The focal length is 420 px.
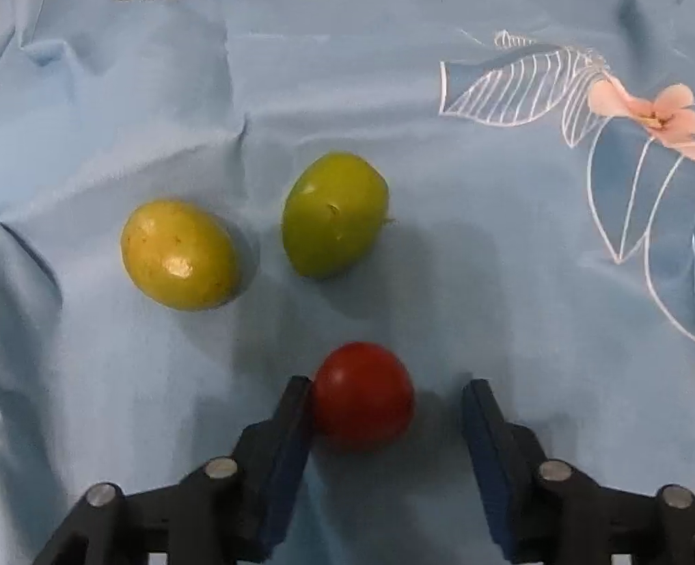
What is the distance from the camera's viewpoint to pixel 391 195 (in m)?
0.163

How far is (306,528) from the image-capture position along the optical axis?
107mm

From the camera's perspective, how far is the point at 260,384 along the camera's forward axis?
129 millimetres

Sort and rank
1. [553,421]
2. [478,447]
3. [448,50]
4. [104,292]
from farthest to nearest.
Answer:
[448,50] > [104,292] > [553,421] > [478,447]

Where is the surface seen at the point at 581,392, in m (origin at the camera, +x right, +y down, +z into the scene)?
(0.078, 0.038, 0.123)

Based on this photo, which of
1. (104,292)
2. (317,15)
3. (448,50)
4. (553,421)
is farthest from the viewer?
(317,15)

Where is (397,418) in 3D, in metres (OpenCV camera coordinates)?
(0.013, 0.037, 0.109)

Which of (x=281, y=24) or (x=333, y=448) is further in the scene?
(x=281, y=24)

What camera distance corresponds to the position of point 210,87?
0.166 m

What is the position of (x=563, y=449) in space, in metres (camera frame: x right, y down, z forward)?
(0.068, 0.054, 0.114)

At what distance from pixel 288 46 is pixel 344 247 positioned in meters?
0.146

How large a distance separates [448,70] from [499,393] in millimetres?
134

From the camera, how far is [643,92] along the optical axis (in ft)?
0.662

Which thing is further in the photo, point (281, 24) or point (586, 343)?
point (281, 24)

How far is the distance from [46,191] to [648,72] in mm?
362

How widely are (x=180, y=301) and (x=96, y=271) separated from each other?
0.050m

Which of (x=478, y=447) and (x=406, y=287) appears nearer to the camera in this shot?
(x=478, y=447)

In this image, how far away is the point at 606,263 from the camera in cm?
14.6

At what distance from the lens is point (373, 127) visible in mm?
160

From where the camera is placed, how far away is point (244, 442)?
0.091 meters

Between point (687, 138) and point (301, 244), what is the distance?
19.4 cm

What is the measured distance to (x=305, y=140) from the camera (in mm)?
155

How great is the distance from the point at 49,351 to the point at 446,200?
6.58 inches
